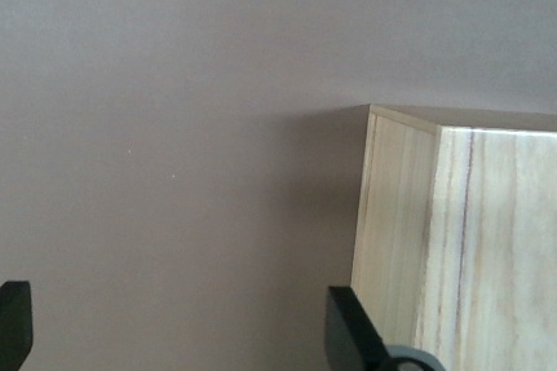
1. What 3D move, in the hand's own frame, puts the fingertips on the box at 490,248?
26.4 centimetres to the right, 7.5 centimetres down and 28.3 centimetres forward
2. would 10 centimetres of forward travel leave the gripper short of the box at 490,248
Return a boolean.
true
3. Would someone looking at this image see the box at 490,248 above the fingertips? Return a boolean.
true
